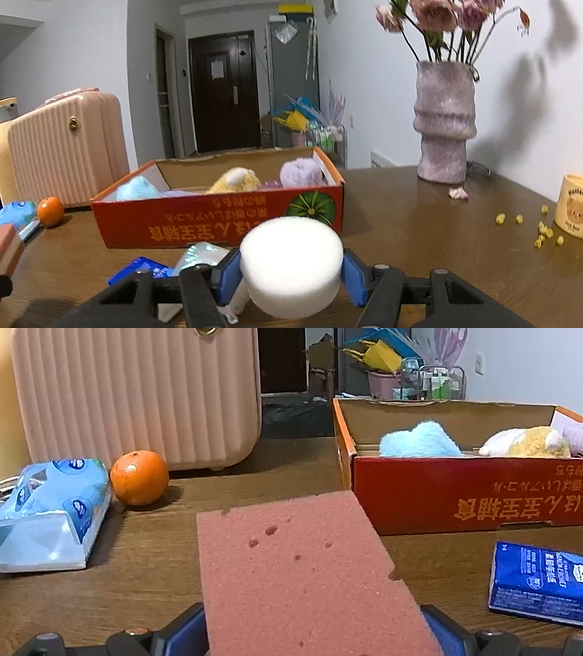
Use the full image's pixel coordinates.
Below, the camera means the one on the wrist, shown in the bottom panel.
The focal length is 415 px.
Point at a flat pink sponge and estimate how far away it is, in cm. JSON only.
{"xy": [301, 578], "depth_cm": 13.7}
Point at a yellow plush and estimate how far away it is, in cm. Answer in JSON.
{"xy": [529, 442], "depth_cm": 36.0}
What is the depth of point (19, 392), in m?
0.395
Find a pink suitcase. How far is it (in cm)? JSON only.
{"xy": [136, 379], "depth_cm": 41.3}
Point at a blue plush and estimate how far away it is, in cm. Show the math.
Pixel: (421, 439)
Edge pixels: (380, 439), (451, 439)
Size in pixels = 451 - 380 = 71 px
Actual size ≈ 6.0 cm
Depth = focal length × actual size / size in pixels = 415 × 6.0 / 71 = 35.1 cm
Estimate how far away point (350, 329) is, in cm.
279.9
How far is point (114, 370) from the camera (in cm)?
40.5
